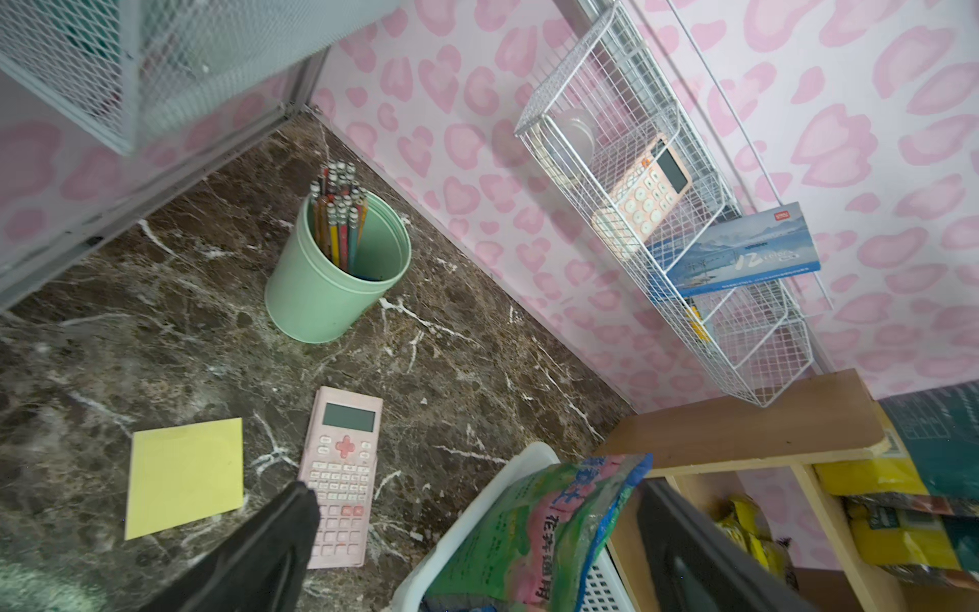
Is the pink calculator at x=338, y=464 to the left or right of the glossy green fertilizer bag at x=521, y=562 in the image?
Answer: Left
Which sideways direction, as seen in the image, moves the gripper toward the white basket at x=535, y=457?
Answer: Right
So in this shot, is the yellow sticky note right or left of the pink calculator?
Answer: Left
depth relative to the camera, the white basket at x=535, y=457 vs the yellow sticky note: farther or closer?
Answer: Farther
Moving 10 inches along the pointing direction, do the gripper's fingertips undershoot the glossy green fertilizer bag at x=521, y=562?
Answer: No
Assuming the white basket at x=535, y=457 stays put, should the glossy green fertilizer bag at x=521, y=562 be carried down or up in the picture to reach it?
Answer: Up
Which way does the pink calculator have to go in the picture to reach the glossy green fertilizer bag at x=521, y=562? Up or down?
Answer: Down
